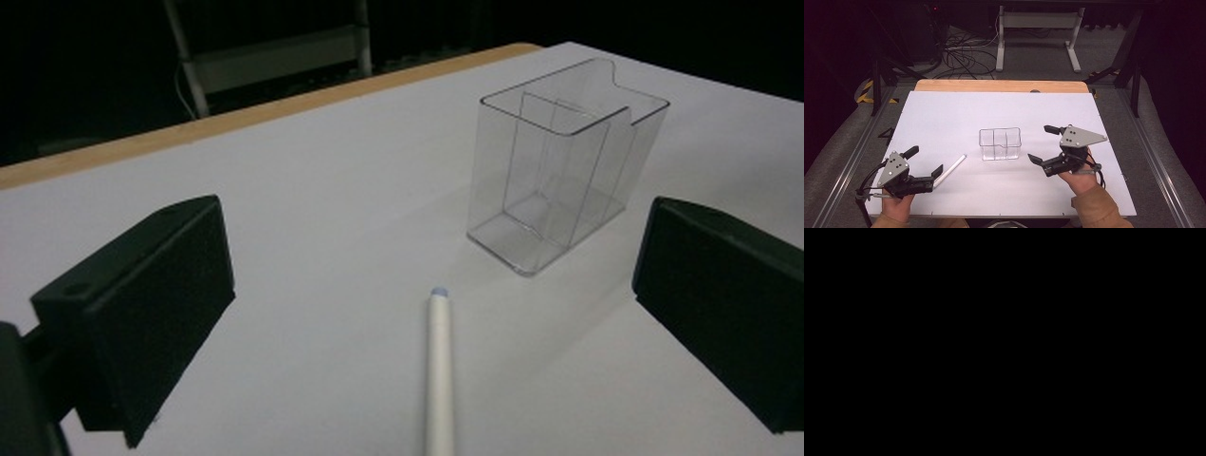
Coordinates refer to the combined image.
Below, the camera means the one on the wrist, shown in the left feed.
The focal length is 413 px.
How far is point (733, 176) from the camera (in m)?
0.36
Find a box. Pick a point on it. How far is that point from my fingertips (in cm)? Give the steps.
Where the fingertips would meet: pixel (420, 210), depth ≈ 10.8 cm
Box: pixel (563, 172), depth ≈ 22.1 cm
Ahead = object depth - fingertip depth = 22.1 - 10.8 = 11.3 cm
Right of the fingertips ≈ 8.3 cm
Down from the fingertips ≈ -2.6 cm
Straight-line distance = sqrt(ahead^2 + right^2 + down^2) = sqrt(11.3^2 + 8.3^2 + (-2.6)^2) = 14.3 cm
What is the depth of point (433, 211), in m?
0.33
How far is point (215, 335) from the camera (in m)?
0.24
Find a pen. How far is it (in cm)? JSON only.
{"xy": [436, 371], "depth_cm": 21.0}
